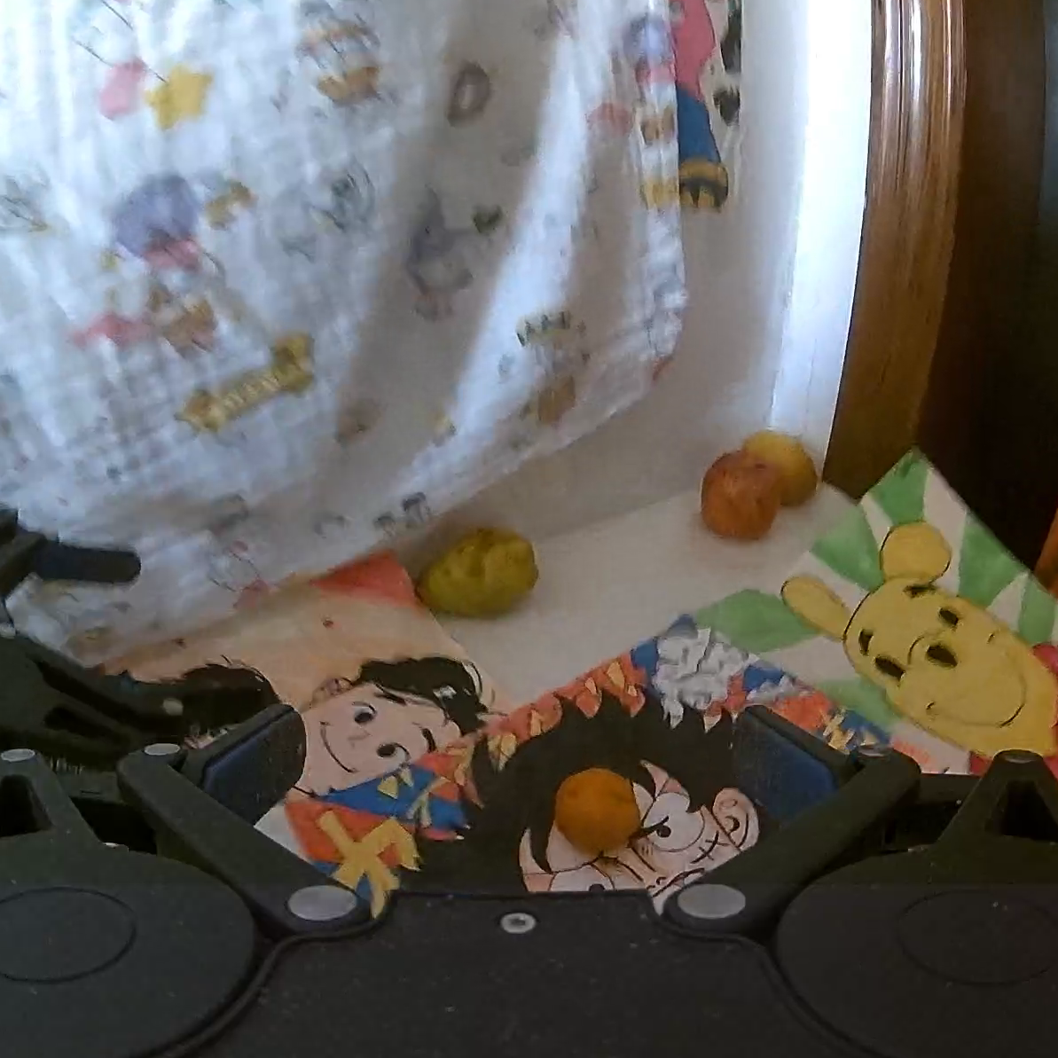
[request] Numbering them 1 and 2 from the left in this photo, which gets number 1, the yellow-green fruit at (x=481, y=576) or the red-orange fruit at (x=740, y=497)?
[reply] The yellow-green fruit.
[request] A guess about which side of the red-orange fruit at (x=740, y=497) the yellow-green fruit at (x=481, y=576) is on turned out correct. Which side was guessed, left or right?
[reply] Left.
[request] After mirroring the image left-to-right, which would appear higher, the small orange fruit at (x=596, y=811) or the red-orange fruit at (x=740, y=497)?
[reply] The red-orange fruit.
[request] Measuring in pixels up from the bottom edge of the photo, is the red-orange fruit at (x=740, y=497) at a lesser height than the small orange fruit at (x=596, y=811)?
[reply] No.
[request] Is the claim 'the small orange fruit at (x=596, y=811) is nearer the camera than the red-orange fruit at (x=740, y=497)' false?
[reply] No.
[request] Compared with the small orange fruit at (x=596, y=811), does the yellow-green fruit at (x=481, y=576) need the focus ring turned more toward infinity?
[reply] Yes.
